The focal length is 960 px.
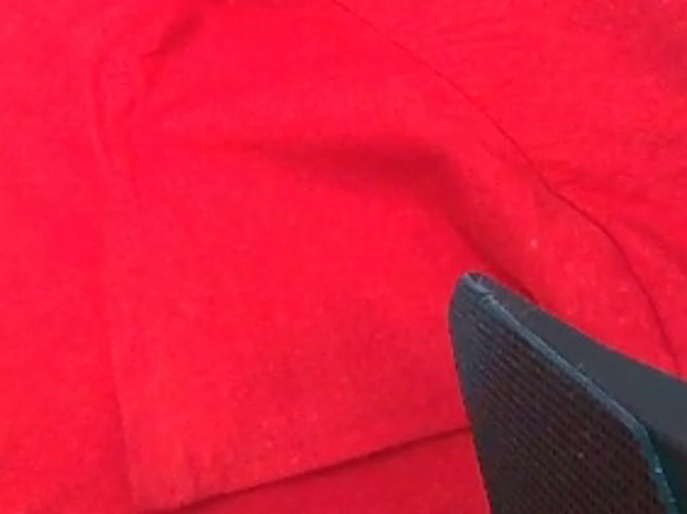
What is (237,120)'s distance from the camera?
30.6cm

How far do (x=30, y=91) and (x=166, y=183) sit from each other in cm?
6.9

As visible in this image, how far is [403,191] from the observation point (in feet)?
0.955

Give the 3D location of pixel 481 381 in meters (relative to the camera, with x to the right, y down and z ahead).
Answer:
(0.019, 0.017, 0.142)

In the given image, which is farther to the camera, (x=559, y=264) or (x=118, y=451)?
(x=118, y=451)

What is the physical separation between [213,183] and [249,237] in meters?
0.022

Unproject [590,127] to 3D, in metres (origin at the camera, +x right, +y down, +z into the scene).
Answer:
(0.070, -0.038, 0.284)

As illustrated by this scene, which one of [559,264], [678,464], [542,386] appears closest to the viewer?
[678,464]

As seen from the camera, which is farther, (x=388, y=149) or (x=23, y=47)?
(x=23, y=47)

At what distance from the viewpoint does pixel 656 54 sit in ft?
0.921

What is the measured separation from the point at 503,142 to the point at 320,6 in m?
0.075

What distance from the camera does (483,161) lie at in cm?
27.5

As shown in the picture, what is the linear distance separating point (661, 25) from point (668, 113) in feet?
0.083

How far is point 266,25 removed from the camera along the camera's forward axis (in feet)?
1.011

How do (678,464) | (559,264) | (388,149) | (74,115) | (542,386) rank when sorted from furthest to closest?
(74,115), (388,149), (559,264), (542,386), (678,464)

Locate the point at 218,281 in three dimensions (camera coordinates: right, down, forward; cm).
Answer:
(-4.0, 0.7, 30.2)

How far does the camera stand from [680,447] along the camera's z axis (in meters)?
0.088

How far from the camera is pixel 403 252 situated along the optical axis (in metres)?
0.291

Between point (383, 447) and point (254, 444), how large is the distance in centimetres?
3.8

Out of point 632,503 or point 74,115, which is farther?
point 74,115

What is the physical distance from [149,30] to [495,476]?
22.8 cm

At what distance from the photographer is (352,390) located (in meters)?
0.288

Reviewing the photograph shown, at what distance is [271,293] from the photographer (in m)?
0.298
